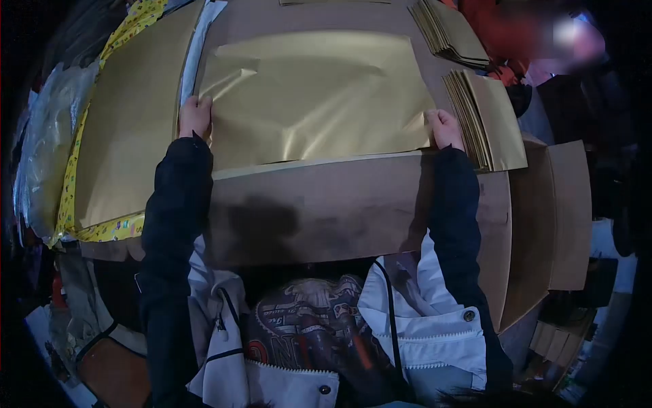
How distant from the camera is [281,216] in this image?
0.368 metres

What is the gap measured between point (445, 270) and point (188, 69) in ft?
2.115

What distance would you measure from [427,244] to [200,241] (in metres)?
0.359

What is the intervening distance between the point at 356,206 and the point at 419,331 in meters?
0.243

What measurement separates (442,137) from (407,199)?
13.8 centimetres

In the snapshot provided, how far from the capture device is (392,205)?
14.96 inches

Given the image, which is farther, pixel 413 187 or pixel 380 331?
pixel 413 187

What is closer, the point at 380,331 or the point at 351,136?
the point at 380,331

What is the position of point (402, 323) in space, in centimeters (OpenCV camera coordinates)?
(8.6, 13.2, 19.4)

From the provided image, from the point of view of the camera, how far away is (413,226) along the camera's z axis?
0.381 meters

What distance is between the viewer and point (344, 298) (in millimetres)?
246

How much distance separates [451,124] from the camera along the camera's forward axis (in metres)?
0.320

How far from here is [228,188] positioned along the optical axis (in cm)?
35.8

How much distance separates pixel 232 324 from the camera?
192 millimetres

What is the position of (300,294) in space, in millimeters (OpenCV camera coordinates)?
(-35, 124, 270)

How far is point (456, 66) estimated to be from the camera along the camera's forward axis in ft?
1.260

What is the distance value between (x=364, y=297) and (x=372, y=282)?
0.040 metres

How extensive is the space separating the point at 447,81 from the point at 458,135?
204mm

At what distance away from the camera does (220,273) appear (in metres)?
0.354

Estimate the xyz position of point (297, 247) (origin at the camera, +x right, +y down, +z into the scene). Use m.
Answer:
(-0.051, 0.076, 0.368)
